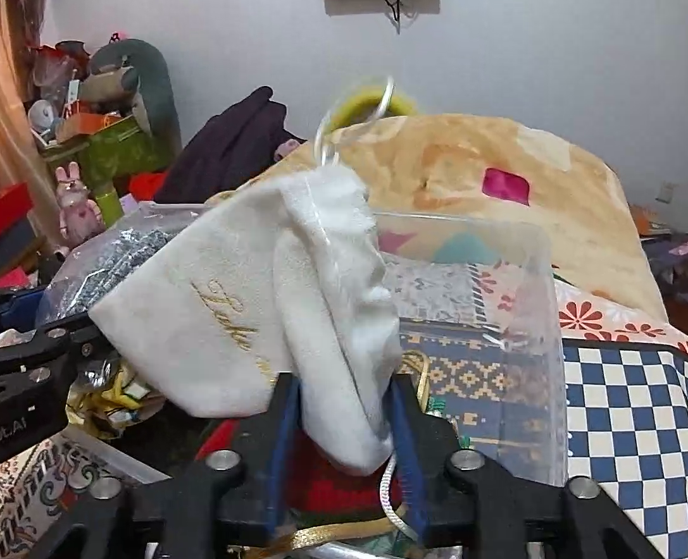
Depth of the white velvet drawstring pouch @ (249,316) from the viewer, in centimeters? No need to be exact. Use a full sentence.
As far as I can tell, the white velvet drawstring pouch @ (249,316) is 13 cm from the camera.

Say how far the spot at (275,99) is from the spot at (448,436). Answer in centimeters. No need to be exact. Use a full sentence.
The vector from the spot at (275,99) to the spot at (448,436) has a length of 162 cm.

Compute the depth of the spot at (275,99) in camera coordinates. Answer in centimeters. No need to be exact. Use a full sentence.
In this image, the depth of the spot at (275,99) is roughly 147 cm.

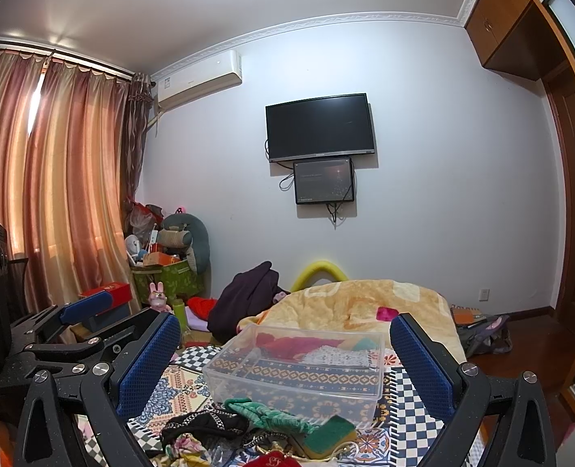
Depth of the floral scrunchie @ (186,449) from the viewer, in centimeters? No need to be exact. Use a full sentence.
As far as I can tell, the floral scrunchie @ (186,449) is 18 cm from the camera.

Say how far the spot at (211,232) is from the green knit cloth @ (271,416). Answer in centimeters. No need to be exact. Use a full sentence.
The vector from the spot at (211,232) to the green knit cloth @ (271,416) has a length of 186 cm.

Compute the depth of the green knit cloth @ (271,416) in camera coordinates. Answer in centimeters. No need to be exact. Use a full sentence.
In this image, the depth of the green knit cloth @ (271,416) is roughly 23 cm.

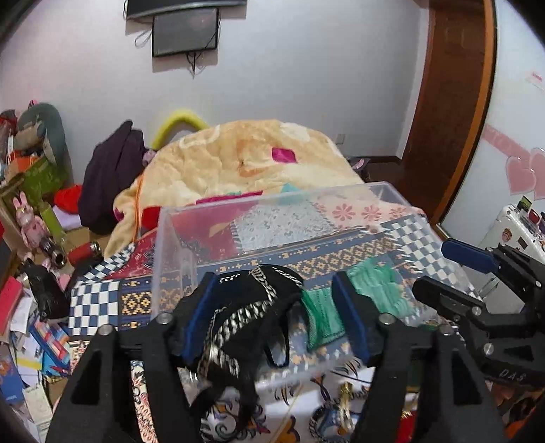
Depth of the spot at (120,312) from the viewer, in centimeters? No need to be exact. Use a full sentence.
As far as I can tell, the spot at (120,312) is 18 cm from the camera.

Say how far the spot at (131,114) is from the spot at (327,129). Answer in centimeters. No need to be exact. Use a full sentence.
The vector from the spot at (131,114) to the spot at (327,129) has a length of 149 cm.

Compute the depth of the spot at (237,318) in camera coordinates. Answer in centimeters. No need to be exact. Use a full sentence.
In this image, the depth of the spot at (237,318) is roughly 10 cm.

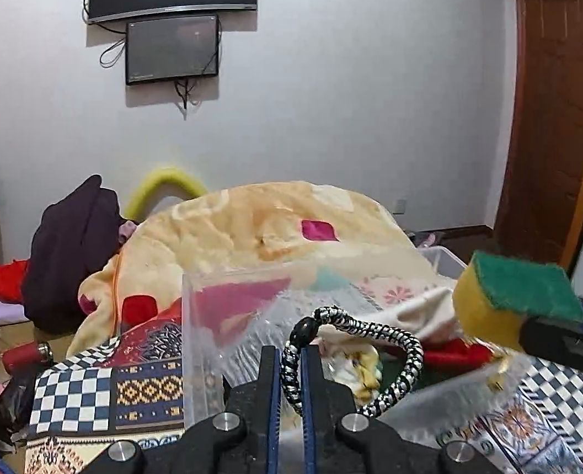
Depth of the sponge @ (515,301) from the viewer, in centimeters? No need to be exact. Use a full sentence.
As far as I can tell, the sponge @ (515,301) is 12 cm from the camera.

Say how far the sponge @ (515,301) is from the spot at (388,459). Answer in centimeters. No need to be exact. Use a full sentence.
The vector from the sponge @ (515,301) to the spot at (388,459) has a length of 9 cm.

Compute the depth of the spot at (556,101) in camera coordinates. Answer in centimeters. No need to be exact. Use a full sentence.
In this image, the depth of the spot at (556,101) is roughly 148 cm.

